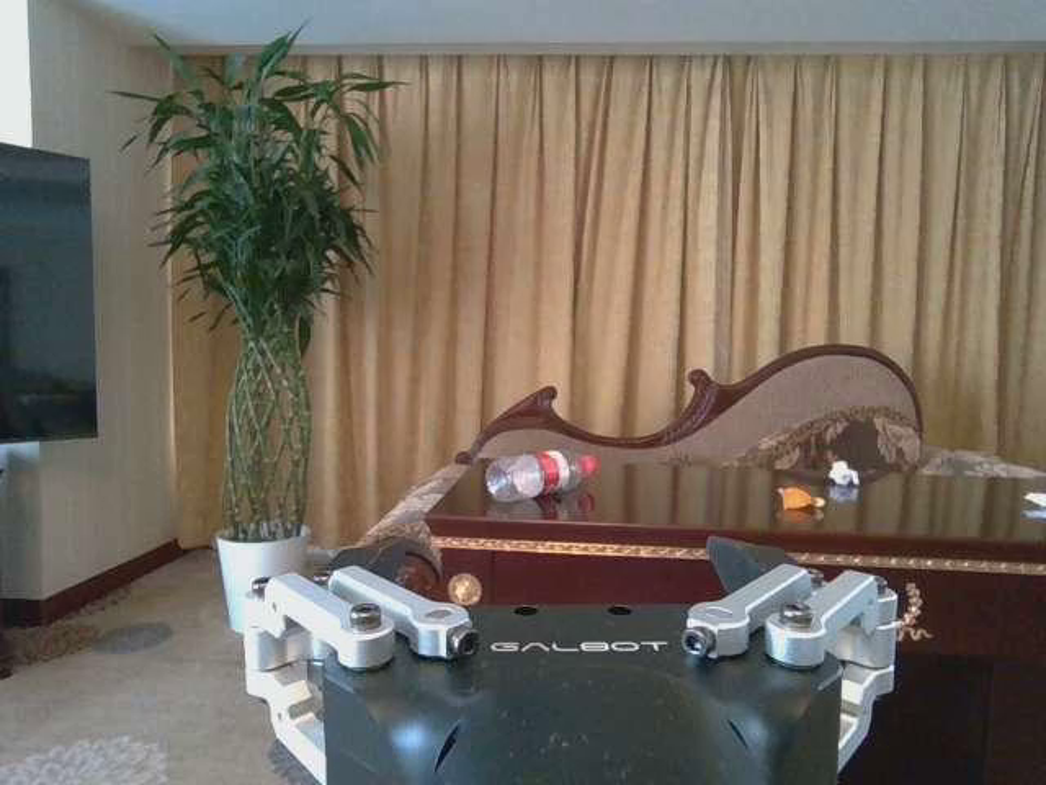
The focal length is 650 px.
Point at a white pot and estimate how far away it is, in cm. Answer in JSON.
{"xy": [245, 563], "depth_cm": 223.8}
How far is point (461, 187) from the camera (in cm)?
290.3
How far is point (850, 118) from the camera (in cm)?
282.5
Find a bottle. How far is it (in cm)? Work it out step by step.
Location: (528, 475)
Edge pixels: (538, 453), (545, 493)
Apparent span = sqrt((545 - 538)**2 + (493 - 453)**2) = 41 px
Physical span ~ 5.8 cm
Depth = focal length * physical span / apparent span = 650 * 5.8 / 41 = 92.0 cm
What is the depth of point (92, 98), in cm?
247.9
